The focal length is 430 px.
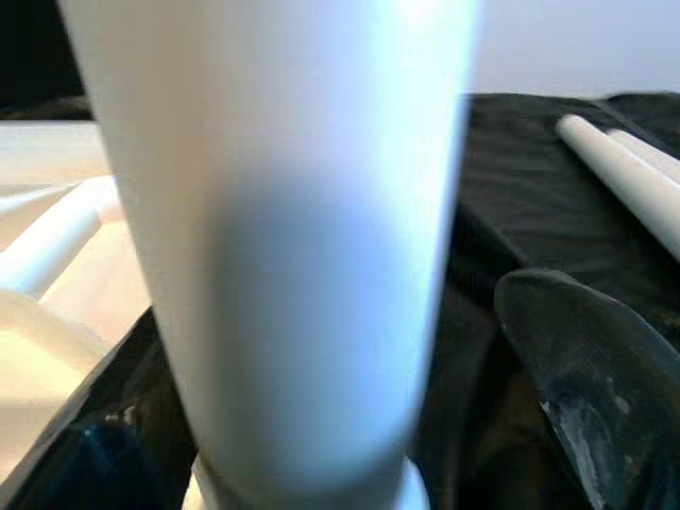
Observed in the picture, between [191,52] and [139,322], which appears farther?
[139,322]

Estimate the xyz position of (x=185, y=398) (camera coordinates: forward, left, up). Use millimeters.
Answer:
(61, 22, -21)

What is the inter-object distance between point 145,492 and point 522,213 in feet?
0.893

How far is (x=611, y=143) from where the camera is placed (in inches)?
12.64

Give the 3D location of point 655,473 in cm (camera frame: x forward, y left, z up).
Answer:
(5.5, -4.1, -2.9)

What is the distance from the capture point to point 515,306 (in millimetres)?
81

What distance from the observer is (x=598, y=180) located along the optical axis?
326mm

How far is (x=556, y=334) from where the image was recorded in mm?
71

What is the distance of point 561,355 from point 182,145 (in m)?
0.064

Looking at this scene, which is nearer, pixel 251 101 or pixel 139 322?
pixel 251 101

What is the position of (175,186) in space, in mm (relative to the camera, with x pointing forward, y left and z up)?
(46, 18, 7)

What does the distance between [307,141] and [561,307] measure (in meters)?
0.053

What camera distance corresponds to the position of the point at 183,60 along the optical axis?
40 mm

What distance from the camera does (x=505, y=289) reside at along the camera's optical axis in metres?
0.084

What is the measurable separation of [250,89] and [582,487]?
72 millimetres

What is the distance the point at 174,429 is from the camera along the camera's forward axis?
0.060 metres

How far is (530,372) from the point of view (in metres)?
0.077

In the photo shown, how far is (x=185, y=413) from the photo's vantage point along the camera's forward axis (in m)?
0.061

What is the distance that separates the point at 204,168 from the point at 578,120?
0.413m
